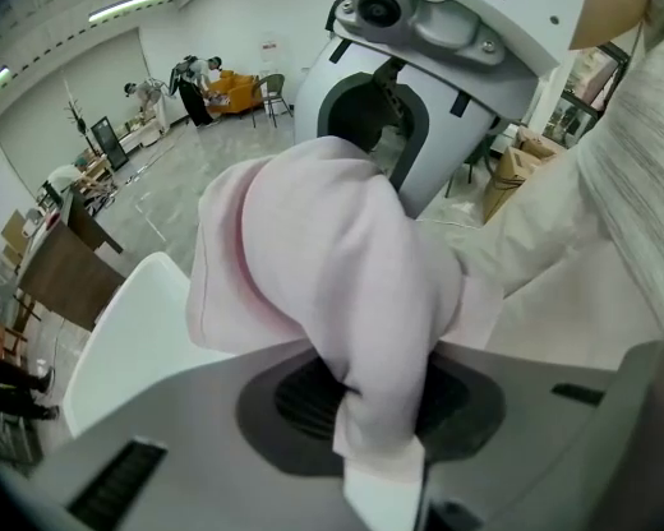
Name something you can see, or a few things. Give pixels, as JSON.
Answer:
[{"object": "cloth", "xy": [336, 286]}]

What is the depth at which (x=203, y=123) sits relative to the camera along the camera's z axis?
9.225 ft

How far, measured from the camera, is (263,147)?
2041 millimetres

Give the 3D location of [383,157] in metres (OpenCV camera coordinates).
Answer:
(0.515, -1.115, 1.739)

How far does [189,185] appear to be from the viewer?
177.2cm

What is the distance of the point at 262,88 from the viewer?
7.691ft

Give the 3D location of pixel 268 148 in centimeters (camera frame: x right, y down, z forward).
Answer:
(-78.9, -135.1, 200.8)

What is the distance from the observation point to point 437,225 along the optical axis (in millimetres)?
1241

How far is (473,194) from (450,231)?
24.25 inches

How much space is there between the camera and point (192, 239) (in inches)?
53.63

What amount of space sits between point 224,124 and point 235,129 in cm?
56.0

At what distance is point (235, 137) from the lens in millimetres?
2321

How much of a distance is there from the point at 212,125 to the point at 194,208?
99.38 inches

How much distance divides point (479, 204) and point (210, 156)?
10.193ft

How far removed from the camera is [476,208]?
129.3cm
